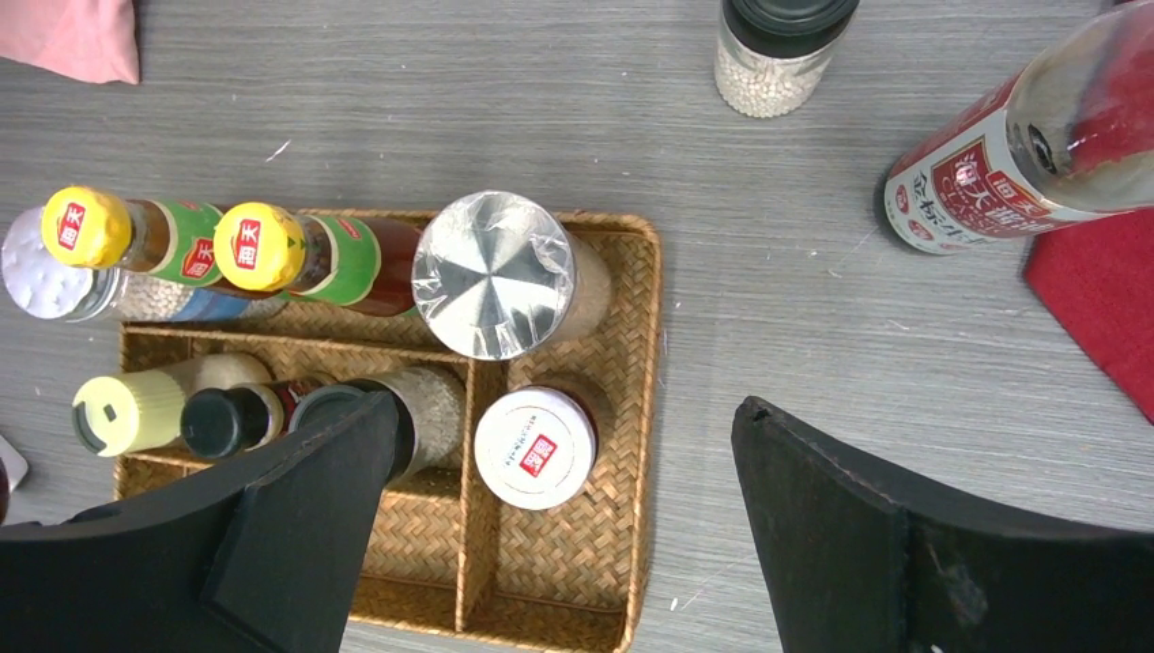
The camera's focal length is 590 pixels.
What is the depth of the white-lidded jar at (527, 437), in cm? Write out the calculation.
True size ≈ 6.2 cm
Edges: (479, 422), (595, 459)
Apparent size = √((595 - 479)² + (459 - 422)²) = 122 px
Distance = focal length · true size / apparent size = 590 · 6.2 / 122 = 30.0 cm
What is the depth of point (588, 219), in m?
0.324
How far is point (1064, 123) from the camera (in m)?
0.184
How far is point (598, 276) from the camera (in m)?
0.320
